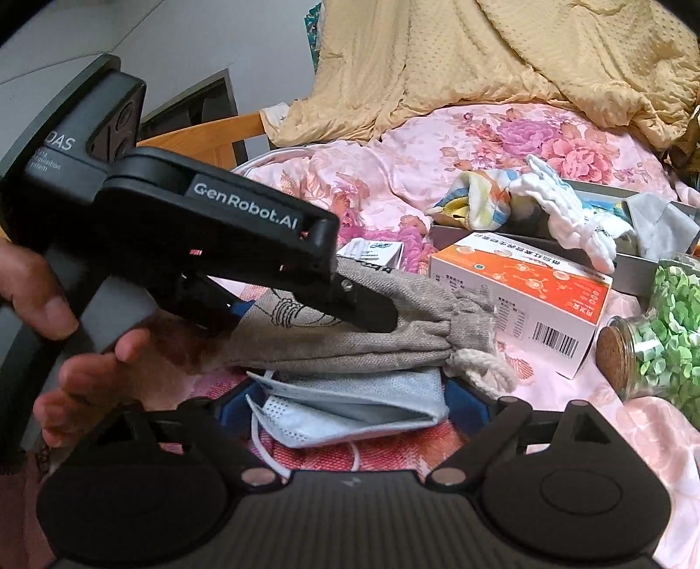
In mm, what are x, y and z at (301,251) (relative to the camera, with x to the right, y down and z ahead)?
(-15, -15, 93)

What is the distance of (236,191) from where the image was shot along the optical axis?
0.276 feet

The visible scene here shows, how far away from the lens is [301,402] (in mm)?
124

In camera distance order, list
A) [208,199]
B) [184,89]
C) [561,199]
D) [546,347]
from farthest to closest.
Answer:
[184,89]
[561,199]
[546,347]
[208,199]

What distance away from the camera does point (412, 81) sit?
626 mm

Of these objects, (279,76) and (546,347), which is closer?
(546,347)

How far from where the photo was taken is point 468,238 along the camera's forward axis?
0.792ft

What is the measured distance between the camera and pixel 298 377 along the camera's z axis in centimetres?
14.2

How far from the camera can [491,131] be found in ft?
1.673

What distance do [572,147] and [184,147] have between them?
68.7 centimetres

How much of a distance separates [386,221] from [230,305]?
0.753 ft

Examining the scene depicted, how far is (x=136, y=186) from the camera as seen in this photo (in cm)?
6.8

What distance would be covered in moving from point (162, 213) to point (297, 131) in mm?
639

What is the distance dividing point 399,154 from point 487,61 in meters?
0.368

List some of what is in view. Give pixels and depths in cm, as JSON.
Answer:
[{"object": "grey drawstring pouch", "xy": [350, 333], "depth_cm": 13.2}, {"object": "blue face mask", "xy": [350, 412], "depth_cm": 12.0}, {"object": "orange box", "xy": [521, 285], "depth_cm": 18.2}]

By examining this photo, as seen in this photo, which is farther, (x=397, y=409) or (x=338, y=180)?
(x=338, y=180)

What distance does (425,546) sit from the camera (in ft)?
0.125

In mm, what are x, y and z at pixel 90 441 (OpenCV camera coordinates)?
(-65, 34, 54)
